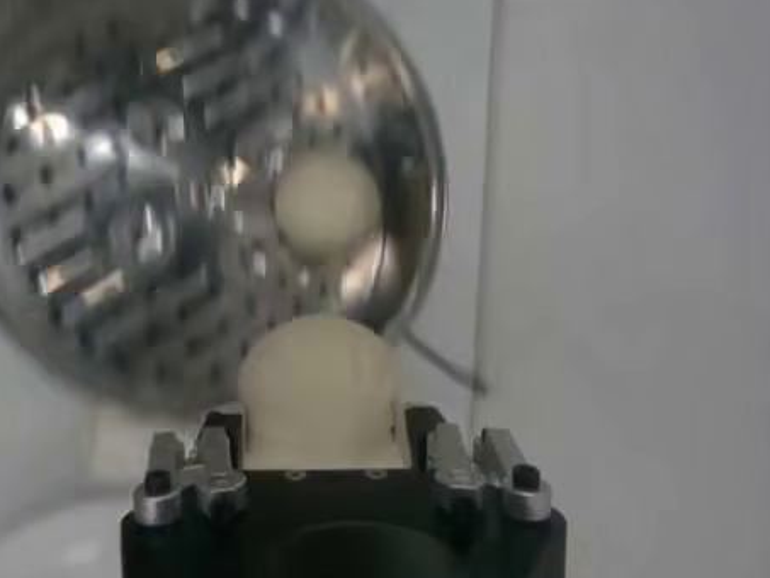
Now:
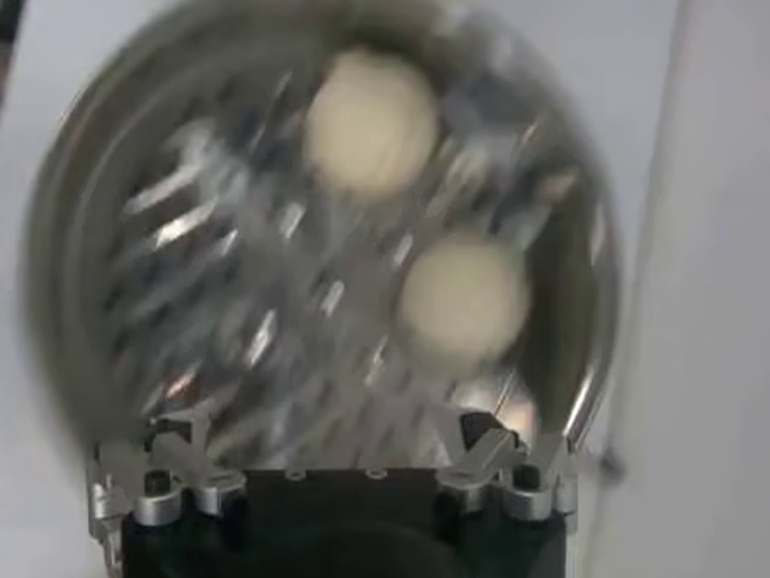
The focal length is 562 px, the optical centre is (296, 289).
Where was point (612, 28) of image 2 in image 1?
[439, 22]
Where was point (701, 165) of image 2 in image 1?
[518, 126]
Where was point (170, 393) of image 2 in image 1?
[69, 275]
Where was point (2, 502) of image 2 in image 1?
out of view
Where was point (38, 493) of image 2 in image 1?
out of view
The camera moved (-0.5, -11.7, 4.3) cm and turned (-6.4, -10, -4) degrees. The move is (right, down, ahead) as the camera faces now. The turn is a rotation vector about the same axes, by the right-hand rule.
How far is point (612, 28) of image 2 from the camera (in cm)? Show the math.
Match in image 1: (439, 22)
Lens distortion: small
With the camera's turn undone = (439, 22) rotated by (6.4, 10, 4) degrees = (587, -66)
Shift in y = -66 − 28 = -94 px
Pixels from centre = -66 − 289 = -355 px
Depth = (focal length × move down − pixels from centre × move ahead) ÷ shift = (562 × (-11.7) − (-355) × 4.3) ÷ (-94) = (-6575.4 − (-1526.5)) ÷ (-94) = -5048.9 ÷ (-94) = 53.7 cm
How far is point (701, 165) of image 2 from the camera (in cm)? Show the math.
Match in image 1: (518, 126)
Lens distortion: small
With the camera's turn undone = (518, 126) rotated by (6.4, 10, 4) degrees = (669, 58)
Shift in y = 58 − 165 = -107 px
Pixels from centre = 58 − 289 = -231 px
Depth = (focal length × move down − pixels from centre × move ahead) ÷ shift = (562 × (-11.7) − (-231) × 4.3) ÷ (-107) = (-6575.4 − (-993.3)) ÷ (-107) = -5582.1 ÷ (-107) = 52.2 cm
